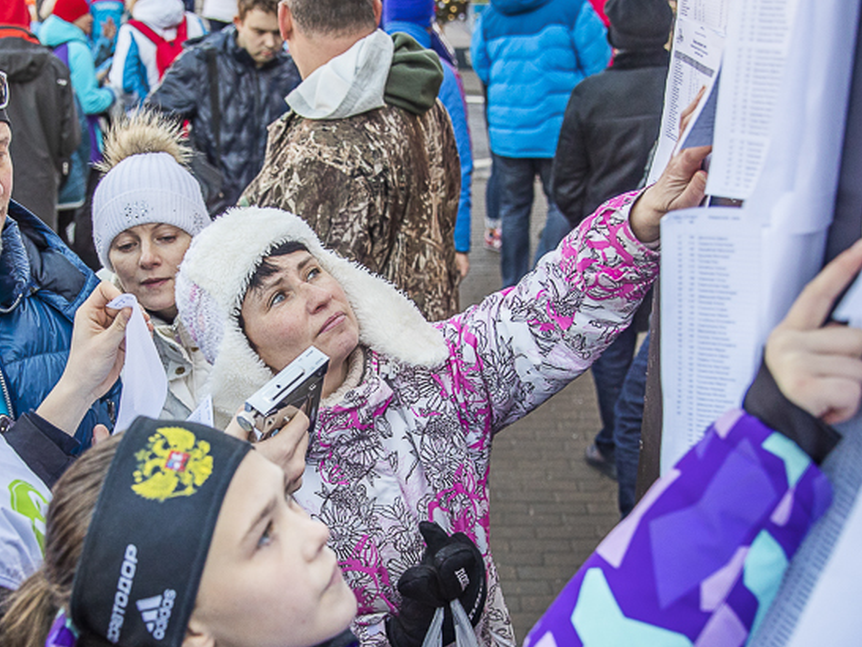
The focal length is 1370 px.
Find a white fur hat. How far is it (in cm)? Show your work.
Pixel: (226, 291)
Opposite edges: (176, 281), (441, 335)
Span in pixels = √((441 - 176)² + (335 - 281)²) = 270 px
Real span ≈ 30.0 cm
Distance from the camera = focal length · real span / span in pixels = 1370 · 30.0 / 270 = 152.2 cm
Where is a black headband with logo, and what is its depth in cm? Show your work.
Pixel: (153, 534)
Opposite edges: (117, 646), (188, 422)
Span in pixels = √((188 - 117)² + (646 - 422)²) = 235 px
Real span ≈ 15.7 cm
Distance from the camera = focal length · real span / span in pixels = 1370 · 15.7 / 235 = 91.5 cm
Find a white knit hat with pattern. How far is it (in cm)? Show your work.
Pixel: (146, 182)
Opposite edges: (106, 264), (163, 117)
Span in pixels = √((163 - 106)² + (264 - 117)²) = 158 px
Real span ≈ 23.1 cm
Distance from the camera = focal length · real span / span in pixels = 1370 · 23.1 / 158 = 200.3 cm
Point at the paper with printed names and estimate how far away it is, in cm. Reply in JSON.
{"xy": [854, 546], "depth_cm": 75.3}
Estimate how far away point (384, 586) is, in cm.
136.2
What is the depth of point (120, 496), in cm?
92.7
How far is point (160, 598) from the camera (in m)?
0.91
